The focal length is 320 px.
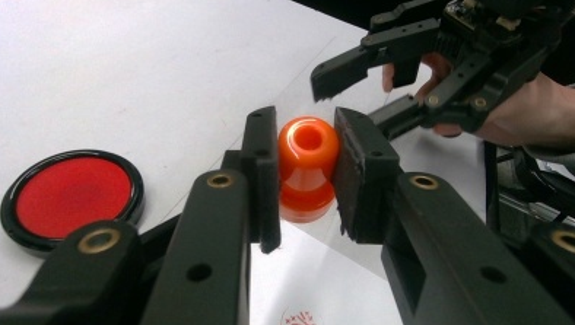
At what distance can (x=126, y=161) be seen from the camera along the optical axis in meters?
0.20

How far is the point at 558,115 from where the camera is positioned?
8.42 inches

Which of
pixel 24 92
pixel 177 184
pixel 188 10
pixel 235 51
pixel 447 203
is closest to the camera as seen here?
pixel 447 203

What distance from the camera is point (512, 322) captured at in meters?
0.04

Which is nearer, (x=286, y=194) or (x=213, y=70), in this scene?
(x=286, y=194)

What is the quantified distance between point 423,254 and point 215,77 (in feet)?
0.89

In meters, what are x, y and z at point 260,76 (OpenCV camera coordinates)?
(-0.027, -0.085, 0.314)

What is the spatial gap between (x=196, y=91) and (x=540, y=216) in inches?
63.09

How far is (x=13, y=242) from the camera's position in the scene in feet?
0.53

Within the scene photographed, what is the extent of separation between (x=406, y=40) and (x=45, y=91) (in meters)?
0.26

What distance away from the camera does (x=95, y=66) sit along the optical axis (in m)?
0.27

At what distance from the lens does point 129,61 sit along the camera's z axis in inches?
11.21

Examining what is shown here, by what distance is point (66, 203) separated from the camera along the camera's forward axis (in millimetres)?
170

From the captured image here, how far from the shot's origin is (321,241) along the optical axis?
20.3cm

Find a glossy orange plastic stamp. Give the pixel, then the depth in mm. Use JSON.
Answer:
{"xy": [307, 165], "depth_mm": 98}

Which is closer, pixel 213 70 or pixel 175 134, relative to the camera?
pixel 175 134

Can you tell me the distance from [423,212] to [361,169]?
0.069 feet

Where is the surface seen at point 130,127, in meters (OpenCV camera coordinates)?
(-0.116, -0.026, 0.232)
